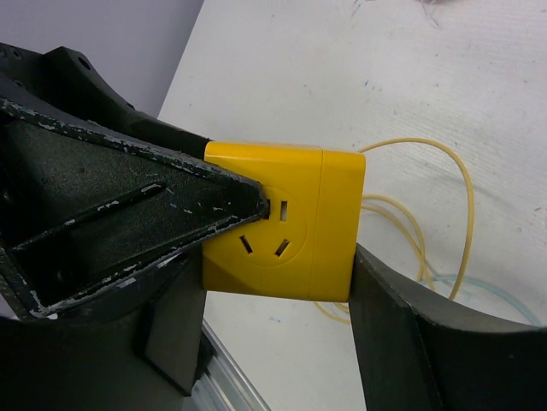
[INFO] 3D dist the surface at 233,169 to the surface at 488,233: 22 cm
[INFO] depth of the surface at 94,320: 6 cm
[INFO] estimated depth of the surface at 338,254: 12 cm
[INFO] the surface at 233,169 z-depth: 12 cm
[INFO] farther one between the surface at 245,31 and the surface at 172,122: the surface at 172,122
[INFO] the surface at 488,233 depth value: 26 cm
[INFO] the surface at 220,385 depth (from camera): 41 cm
